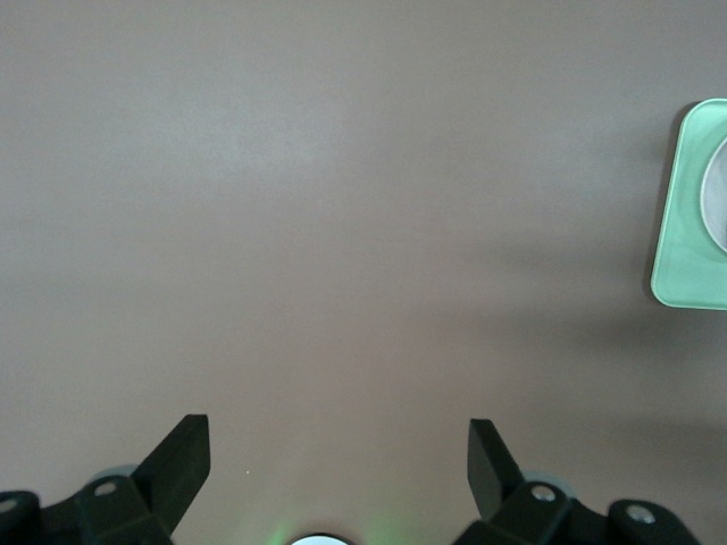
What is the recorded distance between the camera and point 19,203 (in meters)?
0.618

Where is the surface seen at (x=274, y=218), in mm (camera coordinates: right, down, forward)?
(-127, -81, 604)

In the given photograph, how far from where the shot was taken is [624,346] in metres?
0.613

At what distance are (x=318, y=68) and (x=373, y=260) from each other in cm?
26.0

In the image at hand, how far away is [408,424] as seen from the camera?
65.0 centimetres

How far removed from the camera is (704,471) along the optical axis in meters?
0.639

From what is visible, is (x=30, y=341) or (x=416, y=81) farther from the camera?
(x=30, y=341)

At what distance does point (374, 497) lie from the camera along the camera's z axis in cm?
67.5

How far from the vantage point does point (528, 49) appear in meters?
0.548

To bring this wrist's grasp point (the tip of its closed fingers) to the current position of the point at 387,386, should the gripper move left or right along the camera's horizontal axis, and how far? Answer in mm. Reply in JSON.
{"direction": "right", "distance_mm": 41}

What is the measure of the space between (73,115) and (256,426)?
507mm

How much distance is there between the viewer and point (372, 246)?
1.984 feet

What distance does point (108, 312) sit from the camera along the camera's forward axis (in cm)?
64.3

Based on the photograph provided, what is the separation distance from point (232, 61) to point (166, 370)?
447 mm

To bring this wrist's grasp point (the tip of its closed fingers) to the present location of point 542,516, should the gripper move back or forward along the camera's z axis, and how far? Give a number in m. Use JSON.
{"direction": "back", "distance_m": 0.066}

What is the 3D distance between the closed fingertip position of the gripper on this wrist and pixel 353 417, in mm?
510

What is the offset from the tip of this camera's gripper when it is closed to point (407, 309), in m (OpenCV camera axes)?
(0.067, -0.017, 0.455)

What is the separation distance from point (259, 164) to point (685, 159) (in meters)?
0.553

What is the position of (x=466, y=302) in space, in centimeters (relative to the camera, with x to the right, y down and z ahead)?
(13.8, 3.5, 61.3)

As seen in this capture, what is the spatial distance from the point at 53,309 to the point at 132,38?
40.0 cm

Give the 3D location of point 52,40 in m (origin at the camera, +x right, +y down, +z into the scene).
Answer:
(-0.413, -0.312, 0.575)

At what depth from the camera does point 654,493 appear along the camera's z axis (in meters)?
0.648

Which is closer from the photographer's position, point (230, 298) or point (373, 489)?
point (230, 298)

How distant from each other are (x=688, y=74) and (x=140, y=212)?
740 millimetres

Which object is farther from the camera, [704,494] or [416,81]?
[704,494]
